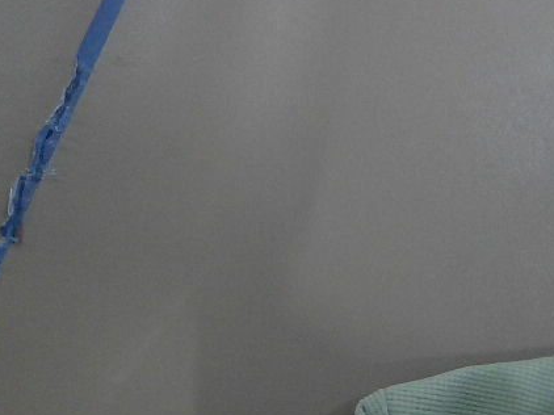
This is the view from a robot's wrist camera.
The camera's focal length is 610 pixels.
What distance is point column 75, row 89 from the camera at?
271mm
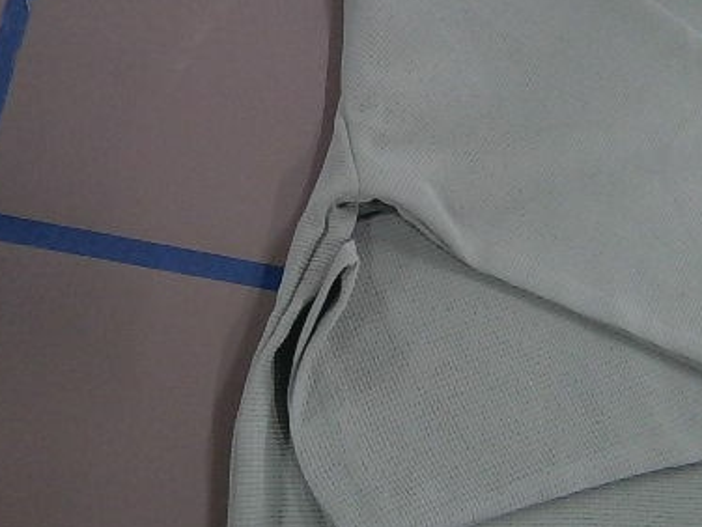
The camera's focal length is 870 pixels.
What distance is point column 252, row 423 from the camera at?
312mm
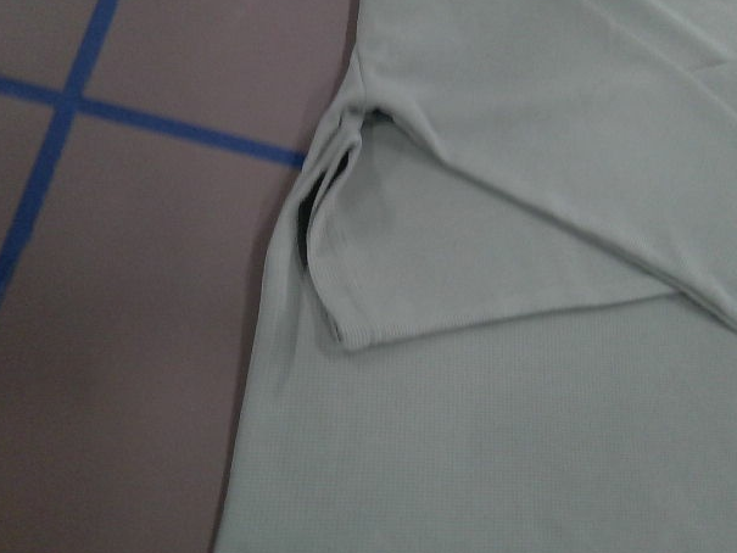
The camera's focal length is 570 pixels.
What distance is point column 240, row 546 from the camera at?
248mm
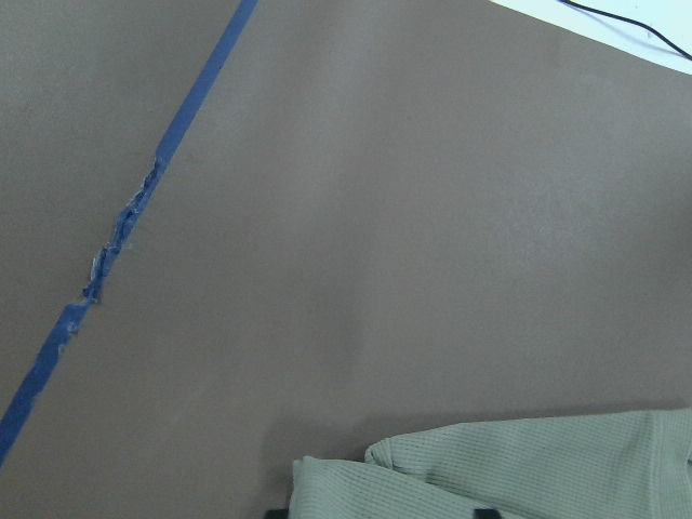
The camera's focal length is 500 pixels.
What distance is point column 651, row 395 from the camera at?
266mm
